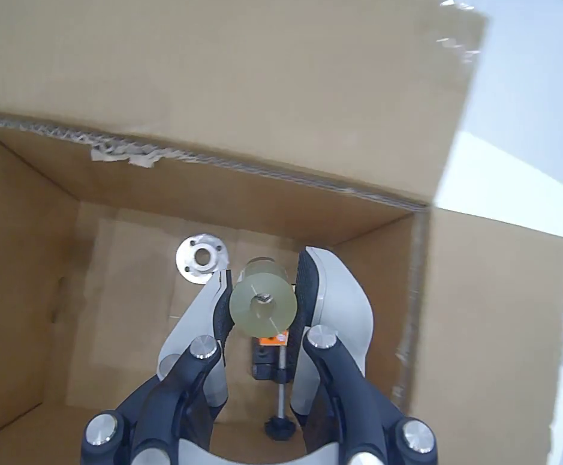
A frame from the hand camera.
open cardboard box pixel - (31,226)
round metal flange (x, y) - (202,258)
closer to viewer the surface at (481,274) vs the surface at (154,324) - The surface at (481,274)
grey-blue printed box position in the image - Not found
